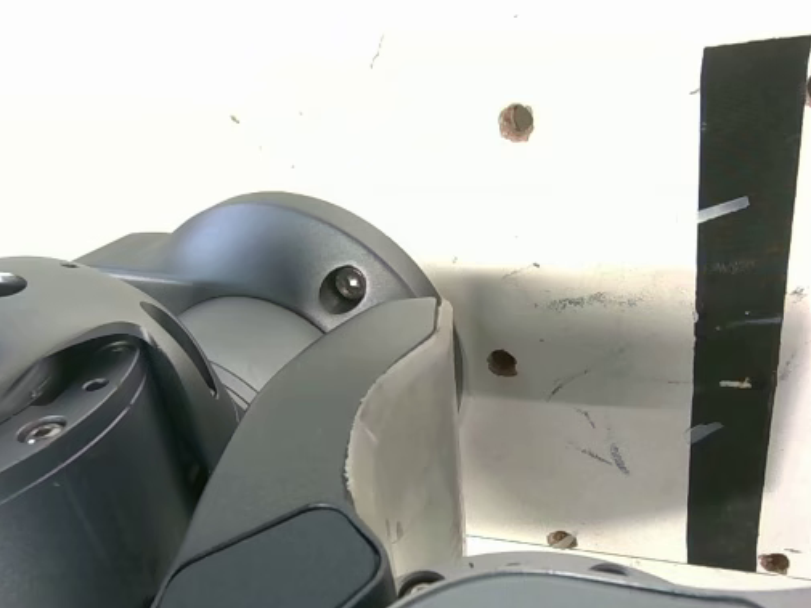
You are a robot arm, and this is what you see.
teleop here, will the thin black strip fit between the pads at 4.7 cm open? Yes
